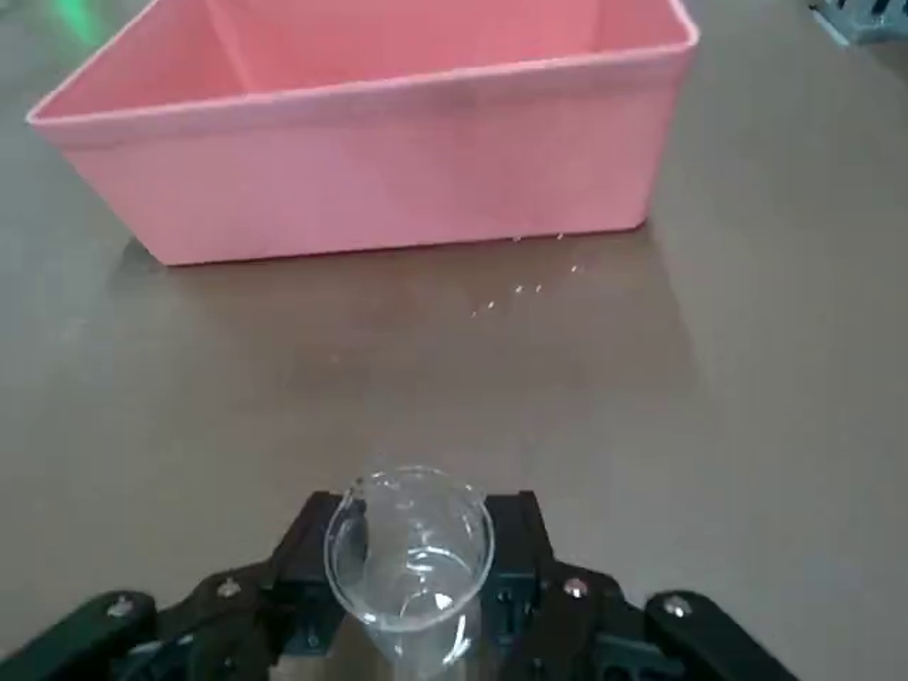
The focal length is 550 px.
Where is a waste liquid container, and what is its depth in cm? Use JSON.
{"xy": [399, 170], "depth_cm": 27.9}
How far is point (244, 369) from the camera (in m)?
0.281
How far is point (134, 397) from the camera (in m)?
0.278
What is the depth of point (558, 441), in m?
0.232
